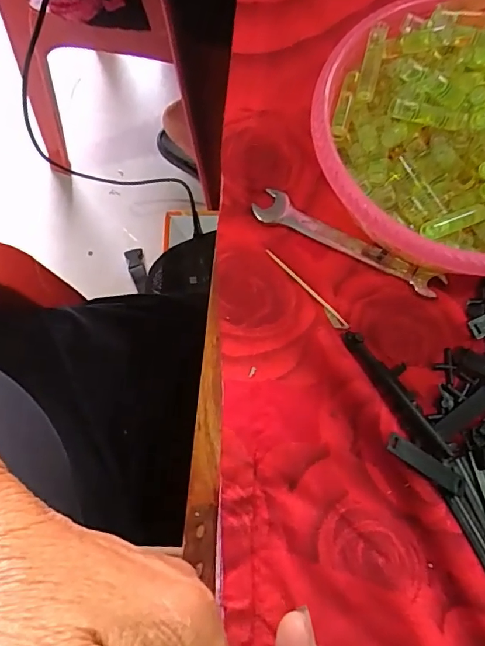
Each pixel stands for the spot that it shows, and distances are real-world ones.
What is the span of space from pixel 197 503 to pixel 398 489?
0.102m

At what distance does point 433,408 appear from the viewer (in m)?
0.248

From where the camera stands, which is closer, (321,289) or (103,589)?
(103,589)

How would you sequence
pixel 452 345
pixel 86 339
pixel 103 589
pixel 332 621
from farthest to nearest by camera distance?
1. pixel 86 339
2. pixel 452 345
3. pixel 332 621
4. pixel 103 589

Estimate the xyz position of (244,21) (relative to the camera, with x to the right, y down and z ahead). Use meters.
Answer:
(0.001, -0.205, 0.315)

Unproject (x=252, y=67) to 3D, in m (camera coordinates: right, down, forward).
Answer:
(0.007, -0.171, 0.312)

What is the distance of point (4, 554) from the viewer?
0.424 feet

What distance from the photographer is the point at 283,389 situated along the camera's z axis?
0.248 metres

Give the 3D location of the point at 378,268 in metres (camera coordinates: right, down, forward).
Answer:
(0.080, -0.032, 0.271)

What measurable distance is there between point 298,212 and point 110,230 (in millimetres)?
633

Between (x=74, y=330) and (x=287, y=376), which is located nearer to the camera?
(x=287, y=376)

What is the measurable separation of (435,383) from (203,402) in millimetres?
126

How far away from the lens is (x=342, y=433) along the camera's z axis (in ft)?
0.801

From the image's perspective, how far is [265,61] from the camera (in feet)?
1.027

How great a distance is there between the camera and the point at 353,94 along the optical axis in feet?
0.853

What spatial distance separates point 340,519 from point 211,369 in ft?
0.331

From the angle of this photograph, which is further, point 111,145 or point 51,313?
point 111,145

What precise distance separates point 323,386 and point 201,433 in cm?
7.0

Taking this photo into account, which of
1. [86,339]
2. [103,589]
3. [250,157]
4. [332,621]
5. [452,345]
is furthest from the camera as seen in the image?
[86,339]

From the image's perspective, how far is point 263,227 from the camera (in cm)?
27.9

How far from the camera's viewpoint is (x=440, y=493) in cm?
22.9

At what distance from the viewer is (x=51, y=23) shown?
0.563 m

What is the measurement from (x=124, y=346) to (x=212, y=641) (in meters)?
0.227
